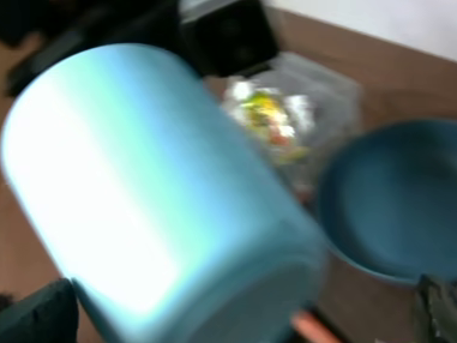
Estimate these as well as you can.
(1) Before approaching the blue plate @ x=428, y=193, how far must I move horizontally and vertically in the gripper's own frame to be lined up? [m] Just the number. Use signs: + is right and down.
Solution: 0.213, 0.136
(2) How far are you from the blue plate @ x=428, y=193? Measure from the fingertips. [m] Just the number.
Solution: 0.404
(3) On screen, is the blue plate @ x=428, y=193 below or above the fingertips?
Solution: above
